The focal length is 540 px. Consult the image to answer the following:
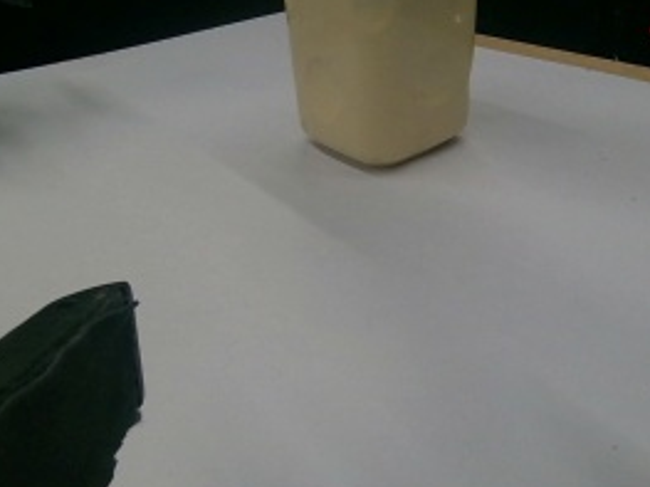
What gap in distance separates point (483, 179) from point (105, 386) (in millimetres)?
240

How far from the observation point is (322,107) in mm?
300

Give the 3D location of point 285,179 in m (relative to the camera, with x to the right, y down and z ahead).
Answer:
(-0.021, -0.035, 0.300)

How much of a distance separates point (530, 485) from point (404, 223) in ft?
0.449

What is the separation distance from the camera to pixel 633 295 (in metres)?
0.196

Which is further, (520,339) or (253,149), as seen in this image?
(253,149)

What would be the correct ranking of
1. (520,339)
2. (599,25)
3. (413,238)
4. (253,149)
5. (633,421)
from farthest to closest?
(599,25), (253,149), (413,238), (520,339), (633,421)

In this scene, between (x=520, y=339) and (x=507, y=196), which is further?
(x=507, y=196)

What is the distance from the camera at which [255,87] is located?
17.28 inches

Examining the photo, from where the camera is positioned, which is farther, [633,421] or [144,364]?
[144,364]

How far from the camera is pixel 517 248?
0.745 ft

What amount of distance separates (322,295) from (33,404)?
0.154m

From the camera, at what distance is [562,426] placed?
0.152 metres

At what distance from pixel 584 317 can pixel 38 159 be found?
1.090 feet

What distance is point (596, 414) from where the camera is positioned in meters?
0.155

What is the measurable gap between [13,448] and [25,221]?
0.259 metres

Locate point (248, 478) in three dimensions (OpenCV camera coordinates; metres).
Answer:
(-0.022, 0.066, 0.150)

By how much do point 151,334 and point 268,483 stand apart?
8.2 cm

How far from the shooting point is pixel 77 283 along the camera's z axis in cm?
23.6

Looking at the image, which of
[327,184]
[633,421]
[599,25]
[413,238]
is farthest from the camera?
[599,25]

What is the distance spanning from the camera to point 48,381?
66 millimetres

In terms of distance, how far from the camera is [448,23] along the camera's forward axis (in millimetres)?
268

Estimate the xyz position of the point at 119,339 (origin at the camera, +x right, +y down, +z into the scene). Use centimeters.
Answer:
(-3.1, 1.5, 8.2)
